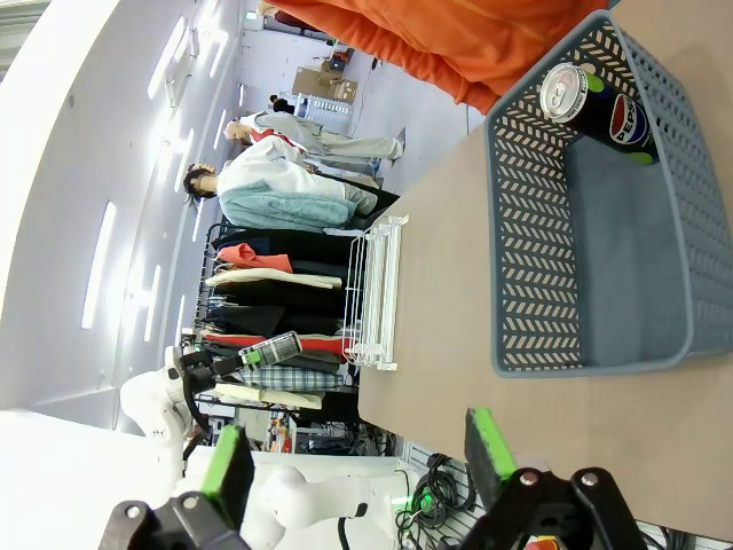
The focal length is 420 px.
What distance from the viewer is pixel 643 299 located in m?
0.38

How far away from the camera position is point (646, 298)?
0.38 m

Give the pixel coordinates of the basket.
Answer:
[521,229]

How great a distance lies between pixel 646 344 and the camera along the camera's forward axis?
37.1cm

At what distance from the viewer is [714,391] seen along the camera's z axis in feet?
0.90

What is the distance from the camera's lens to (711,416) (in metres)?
0.27

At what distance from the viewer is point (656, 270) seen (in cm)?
36.9

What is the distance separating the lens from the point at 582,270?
0.48 meters

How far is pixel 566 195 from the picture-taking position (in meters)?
0.51
